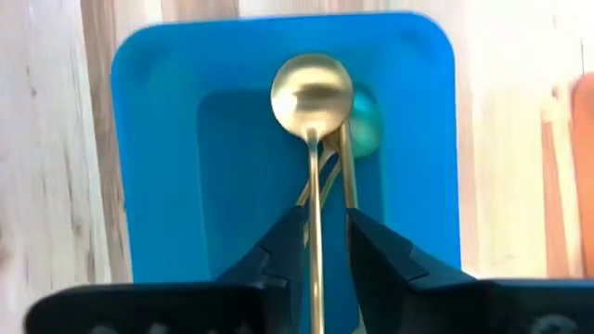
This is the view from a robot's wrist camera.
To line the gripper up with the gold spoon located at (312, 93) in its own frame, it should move 0.6 cm to the left and 4.1 cm up.
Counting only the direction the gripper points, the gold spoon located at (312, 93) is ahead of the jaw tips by 3.3 cm.
